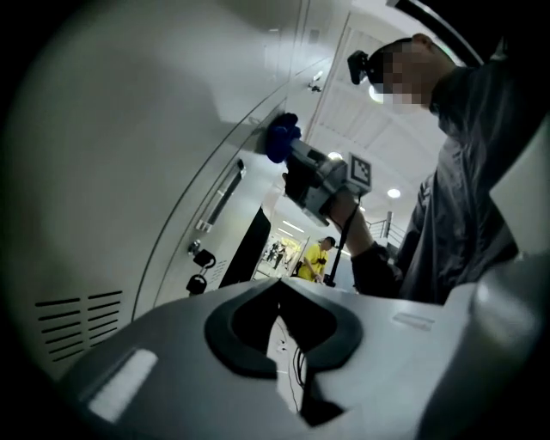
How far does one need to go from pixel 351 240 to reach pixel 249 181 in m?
0.216

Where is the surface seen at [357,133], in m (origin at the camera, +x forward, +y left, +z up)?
(3.077, -2.413, 2.556)

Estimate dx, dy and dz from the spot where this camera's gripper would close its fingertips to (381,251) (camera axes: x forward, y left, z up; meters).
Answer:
(0.090, -0.189, -0.007)

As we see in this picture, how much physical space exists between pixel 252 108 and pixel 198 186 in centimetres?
9.9

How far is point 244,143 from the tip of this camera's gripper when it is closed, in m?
0.155

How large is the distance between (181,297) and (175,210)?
0.157 metres

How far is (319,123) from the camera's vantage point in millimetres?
3516

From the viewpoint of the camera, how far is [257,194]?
1.067 ft

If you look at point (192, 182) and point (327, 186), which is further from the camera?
point (327, 186)

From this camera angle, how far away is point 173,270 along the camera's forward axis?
0.378 feet

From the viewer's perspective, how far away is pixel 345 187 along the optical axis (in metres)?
0.222

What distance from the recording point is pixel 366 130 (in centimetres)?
276.1

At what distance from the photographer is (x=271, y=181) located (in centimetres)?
42.6

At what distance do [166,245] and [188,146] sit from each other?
0.084 m

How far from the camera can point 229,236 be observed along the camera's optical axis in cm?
27.0

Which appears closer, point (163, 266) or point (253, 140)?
point (163, 266)

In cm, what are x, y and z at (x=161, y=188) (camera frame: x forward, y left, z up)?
(6.8, 7.5, 2.0)

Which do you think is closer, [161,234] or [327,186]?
[161,234]

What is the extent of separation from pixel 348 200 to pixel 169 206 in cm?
26.1

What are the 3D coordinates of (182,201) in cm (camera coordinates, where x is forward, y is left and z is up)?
(9.3, 7.7, 1.5)

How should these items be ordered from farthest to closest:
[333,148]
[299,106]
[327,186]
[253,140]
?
1. [333,148]
2. [299,106]
3. [327,186]
4. [253,140]

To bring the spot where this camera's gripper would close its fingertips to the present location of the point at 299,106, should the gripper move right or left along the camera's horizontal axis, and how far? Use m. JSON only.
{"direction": "right", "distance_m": 0.050}

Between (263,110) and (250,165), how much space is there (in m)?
0.082

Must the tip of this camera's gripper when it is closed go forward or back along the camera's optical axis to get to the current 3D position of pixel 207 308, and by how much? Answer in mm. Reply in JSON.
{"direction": "back", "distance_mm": 53}

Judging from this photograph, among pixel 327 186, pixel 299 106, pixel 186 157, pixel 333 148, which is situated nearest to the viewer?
pixel 186 157

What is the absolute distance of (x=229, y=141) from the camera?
11.2cm

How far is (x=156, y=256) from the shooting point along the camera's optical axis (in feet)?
0.278
